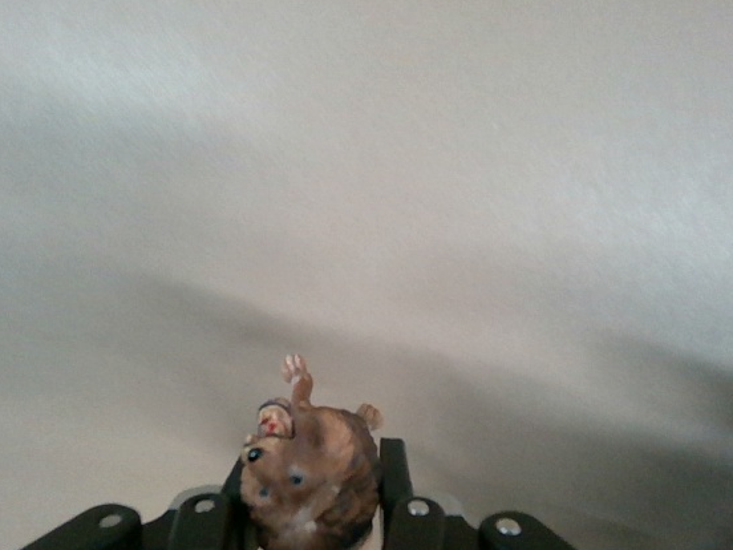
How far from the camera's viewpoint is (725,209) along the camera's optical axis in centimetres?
22.9

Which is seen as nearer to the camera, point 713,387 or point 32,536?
point 713,387

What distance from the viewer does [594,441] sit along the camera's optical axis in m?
0.25

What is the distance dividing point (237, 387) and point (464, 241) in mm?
131

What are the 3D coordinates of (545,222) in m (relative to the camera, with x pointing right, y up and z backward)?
(0.080, 0.023, -0.233)

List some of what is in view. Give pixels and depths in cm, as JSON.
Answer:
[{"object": "lion statue", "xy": [315, 480], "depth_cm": 11.0}]

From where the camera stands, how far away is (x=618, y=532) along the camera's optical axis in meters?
0.26

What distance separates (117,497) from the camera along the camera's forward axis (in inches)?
10.51

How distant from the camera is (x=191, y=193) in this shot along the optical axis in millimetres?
239

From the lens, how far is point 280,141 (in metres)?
0.23

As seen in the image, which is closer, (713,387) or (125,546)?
(125,546)

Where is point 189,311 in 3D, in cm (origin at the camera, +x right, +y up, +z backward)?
(-8.6, -1.8, -24.8)

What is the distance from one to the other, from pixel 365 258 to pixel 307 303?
0.116 ft

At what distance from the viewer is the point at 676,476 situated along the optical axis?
252 mm

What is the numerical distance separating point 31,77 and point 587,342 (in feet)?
0.93

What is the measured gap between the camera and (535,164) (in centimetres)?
22.9

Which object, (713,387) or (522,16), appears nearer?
(522,16)

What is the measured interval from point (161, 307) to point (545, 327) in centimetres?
18.4
